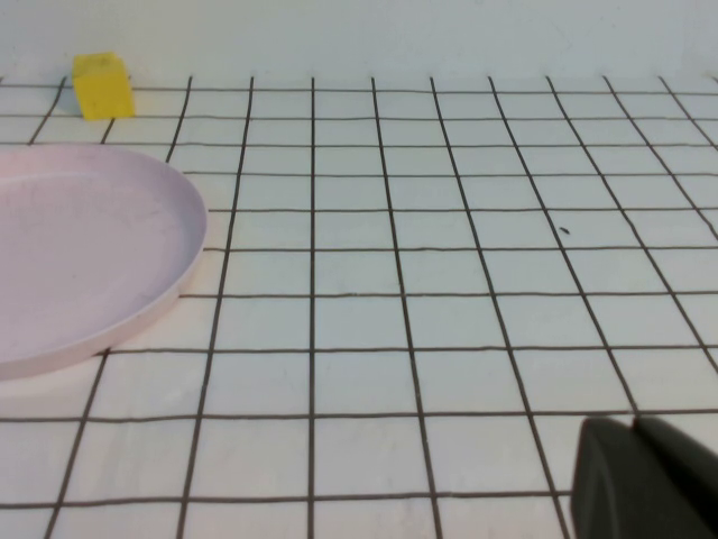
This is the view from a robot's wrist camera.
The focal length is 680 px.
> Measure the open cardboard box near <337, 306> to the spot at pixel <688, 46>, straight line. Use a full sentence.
I can't tell, because I don't see any open cardboard box.
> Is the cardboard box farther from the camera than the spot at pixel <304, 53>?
I don't see the cardboard box anywhere in the frame.
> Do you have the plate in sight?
yes
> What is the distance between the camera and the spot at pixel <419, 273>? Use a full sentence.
The image puts the spot at pixel <419, 273> at a depth of 16.4 inches.
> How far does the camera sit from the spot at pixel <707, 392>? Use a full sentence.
Relative to the camera, the spot at pixel <707, 392> sits at a depth of 14.2 inches.
